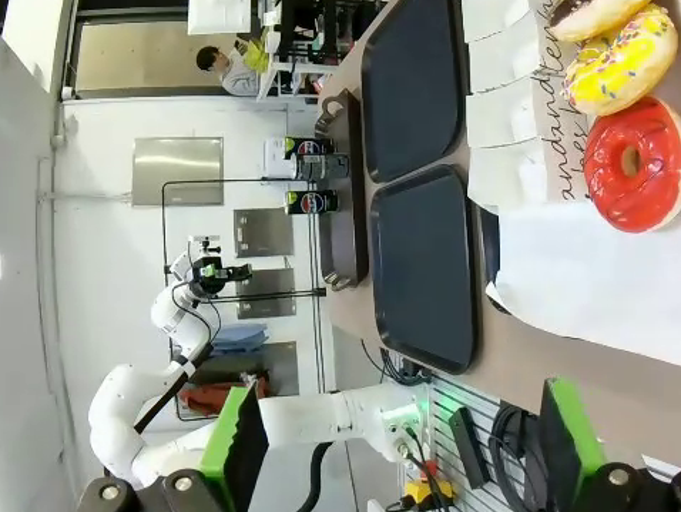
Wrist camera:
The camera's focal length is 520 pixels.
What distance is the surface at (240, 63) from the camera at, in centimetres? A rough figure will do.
Approx. 296 centimetres
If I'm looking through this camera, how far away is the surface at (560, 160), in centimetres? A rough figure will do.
Approx. 37 centimetres
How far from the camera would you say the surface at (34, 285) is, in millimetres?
Approx. 2990 millimetres
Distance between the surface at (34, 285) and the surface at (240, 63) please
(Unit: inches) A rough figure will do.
Approx. 76 inches
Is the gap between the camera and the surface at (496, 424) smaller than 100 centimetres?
Yes
